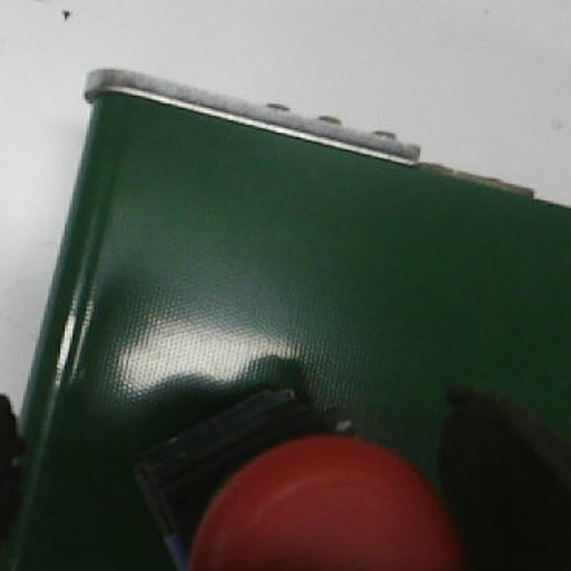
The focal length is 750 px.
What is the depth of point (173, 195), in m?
0.175
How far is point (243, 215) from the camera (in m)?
0.178
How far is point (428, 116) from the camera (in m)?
0.261
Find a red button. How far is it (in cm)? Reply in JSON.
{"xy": [329, 568], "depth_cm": 9.0}
